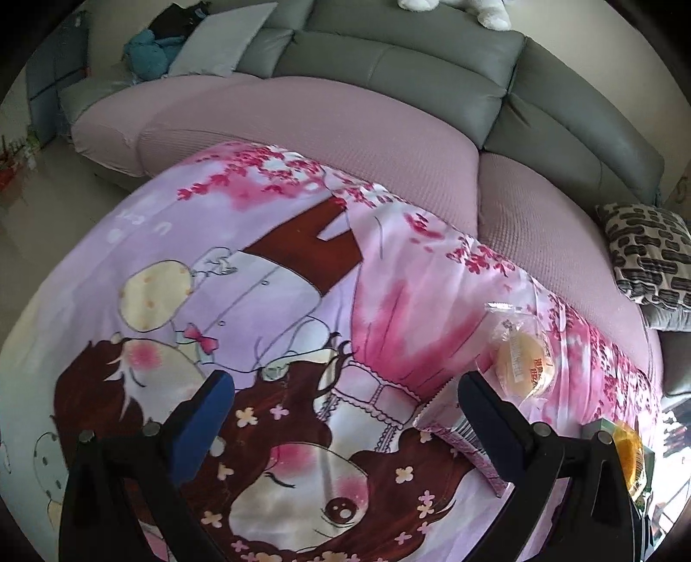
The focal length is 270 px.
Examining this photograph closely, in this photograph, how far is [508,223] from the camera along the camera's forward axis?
371 mm

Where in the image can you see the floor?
(52, 189)

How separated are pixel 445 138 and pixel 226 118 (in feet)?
1.624

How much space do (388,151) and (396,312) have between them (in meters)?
0.317

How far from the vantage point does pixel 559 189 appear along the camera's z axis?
57.7cm

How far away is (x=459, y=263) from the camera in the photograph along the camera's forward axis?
0.836 ft

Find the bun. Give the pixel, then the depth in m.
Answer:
[522,360], 0.164 m

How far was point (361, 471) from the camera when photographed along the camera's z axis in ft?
0.467

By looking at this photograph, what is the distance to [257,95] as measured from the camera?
1.530 ft

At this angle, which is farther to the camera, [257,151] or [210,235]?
[257,151]

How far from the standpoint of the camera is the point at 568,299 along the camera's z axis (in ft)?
0.977

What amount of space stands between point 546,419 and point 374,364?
0.184 meters

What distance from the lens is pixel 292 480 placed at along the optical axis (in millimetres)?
131

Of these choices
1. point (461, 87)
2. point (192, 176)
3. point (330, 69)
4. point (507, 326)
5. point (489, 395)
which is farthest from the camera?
point (330, 69)

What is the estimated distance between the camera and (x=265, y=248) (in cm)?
21.0

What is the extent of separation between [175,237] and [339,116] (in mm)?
414

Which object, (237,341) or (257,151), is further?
(257,151)

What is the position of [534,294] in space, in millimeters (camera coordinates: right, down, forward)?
(231, -4, 264)

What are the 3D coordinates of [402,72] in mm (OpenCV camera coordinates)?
(177, -687, 578)
